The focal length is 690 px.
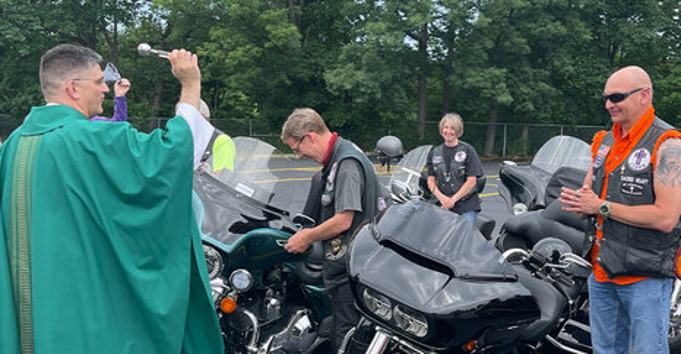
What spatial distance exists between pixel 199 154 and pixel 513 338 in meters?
1.49

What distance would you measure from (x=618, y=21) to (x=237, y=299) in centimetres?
3006

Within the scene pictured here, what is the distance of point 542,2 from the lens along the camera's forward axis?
2752 centimetres

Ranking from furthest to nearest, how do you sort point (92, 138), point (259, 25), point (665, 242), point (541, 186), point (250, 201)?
point (259, 25) > point (541, 186) > point (250, 201) > point (665, 242) > point (92, 138)

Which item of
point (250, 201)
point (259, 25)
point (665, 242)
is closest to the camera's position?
point (665, 242)

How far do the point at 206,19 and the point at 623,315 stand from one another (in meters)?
26.9

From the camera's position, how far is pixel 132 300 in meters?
2.54

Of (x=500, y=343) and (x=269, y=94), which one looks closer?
(x=500, y=343)

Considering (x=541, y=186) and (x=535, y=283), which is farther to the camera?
(x=541, y=186)

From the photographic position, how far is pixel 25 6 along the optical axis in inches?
1185

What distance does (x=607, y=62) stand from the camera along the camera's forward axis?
102 ft

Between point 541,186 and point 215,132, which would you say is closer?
point 215,132

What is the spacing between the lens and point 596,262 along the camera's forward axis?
337cm

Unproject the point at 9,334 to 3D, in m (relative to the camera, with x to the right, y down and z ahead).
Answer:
(-1.12, 0.53, 2.42)

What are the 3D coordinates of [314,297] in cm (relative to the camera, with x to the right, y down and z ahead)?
(-16, 77, 448)

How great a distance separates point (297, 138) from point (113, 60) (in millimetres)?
31924

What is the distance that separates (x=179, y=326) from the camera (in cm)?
263

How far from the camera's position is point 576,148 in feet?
22.5

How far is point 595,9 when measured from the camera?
2995 cm

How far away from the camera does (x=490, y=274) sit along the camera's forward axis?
2766 millimetres

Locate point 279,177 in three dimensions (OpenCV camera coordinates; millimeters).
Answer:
(-425, 4, 4914)

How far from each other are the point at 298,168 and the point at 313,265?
3107 millimetres

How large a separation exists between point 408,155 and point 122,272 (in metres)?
5.23
